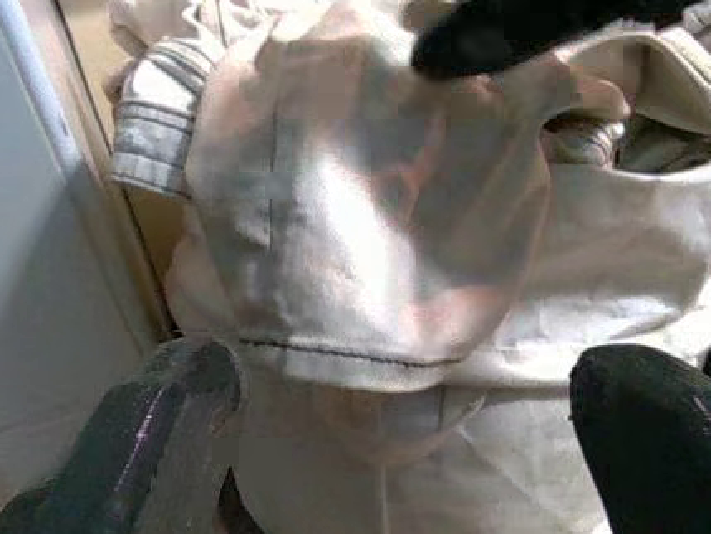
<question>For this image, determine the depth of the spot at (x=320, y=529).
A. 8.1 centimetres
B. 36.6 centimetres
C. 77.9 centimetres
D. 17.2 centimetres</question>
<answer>B.</answer>
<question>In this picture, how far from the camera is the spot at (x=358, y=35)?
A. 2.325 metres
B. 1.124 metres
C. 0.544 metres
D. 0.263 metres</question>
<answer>D.</answer>
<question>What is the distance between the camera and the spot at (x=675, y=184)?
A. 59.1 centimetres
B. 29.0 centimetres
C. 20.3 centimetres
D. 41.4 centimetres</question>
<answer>B.</answer>
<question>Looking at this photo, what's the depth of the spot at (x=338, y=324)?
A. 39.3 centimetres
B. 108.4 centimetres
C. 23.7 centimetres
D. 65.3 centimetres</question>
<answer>C.</answer>
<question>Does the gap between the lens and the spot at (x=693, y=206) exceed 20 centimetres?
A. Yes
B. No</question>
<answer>A.</answer>
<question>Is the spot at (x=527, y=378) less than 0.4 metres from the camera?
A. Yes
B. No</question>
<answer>A.</answer>
